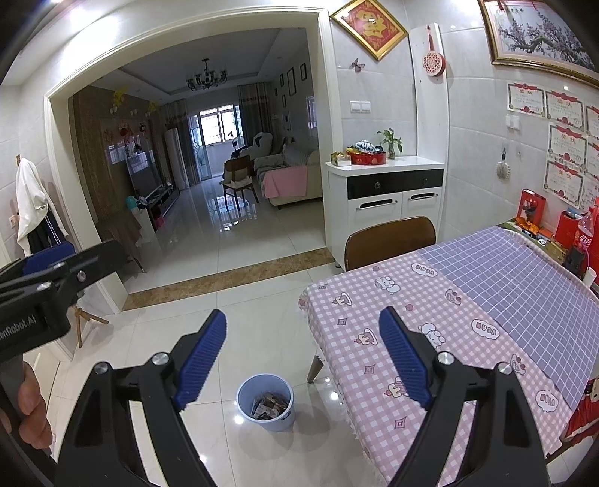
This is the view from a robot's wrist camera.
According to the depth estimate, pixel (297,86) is 3.32 m from the camera.
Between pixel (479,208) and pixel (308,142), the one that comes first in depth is pixel (479,208).
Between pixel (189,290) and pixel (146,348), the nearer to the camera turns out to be pixel (146,348).
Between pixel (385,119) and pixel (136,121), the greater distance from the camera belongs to pixel (136,121).
